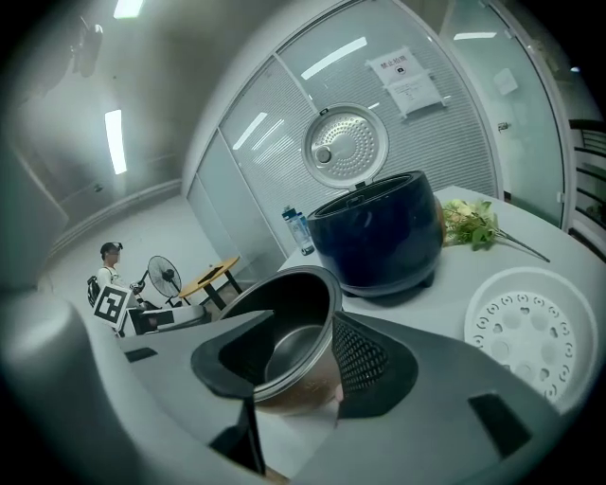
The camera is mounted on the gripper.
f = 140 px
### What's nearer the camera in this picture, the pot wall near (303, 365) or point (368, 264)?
The pot wall near (303, 365).

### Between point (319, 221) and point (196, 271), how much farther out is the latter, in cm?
247.7 cm.

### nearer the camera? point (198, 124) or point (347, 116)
Point (347, 116).

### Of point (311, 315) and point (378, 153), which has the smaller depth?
Point (311, 315).

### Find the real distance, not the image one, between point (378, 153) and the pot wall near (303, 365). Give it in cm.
49.4 cm.

